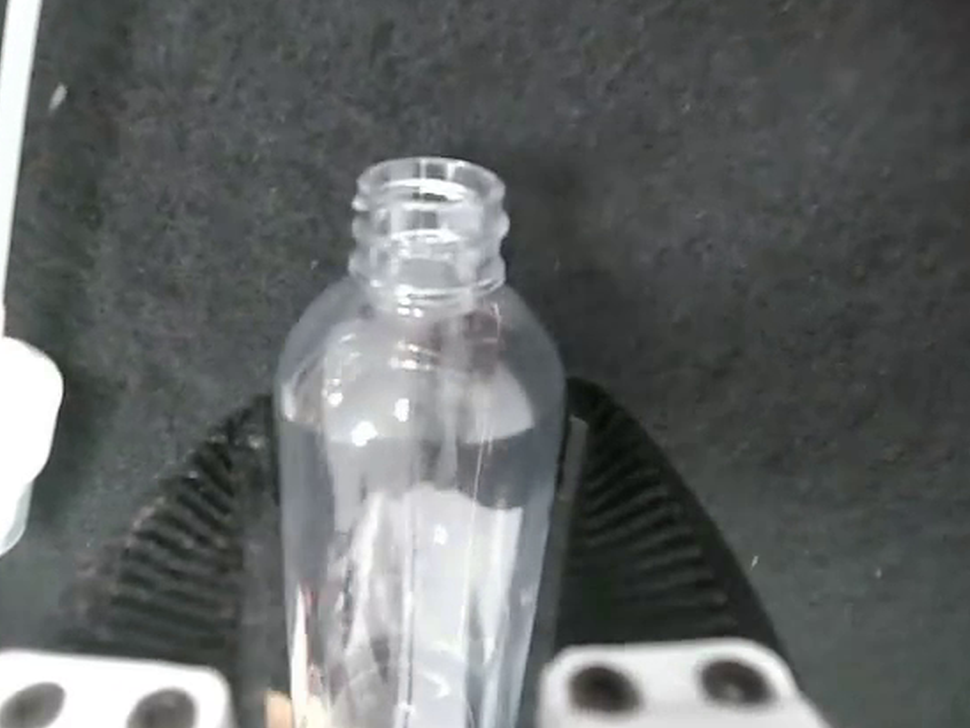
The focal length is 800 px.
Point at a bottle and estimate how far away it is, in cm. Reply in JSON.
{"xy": [418, 383], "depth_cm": 11.6}
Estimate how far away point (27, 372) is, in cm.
13.1
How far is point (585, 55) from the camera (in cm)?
10.4
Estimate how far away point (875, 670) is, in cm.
16.4
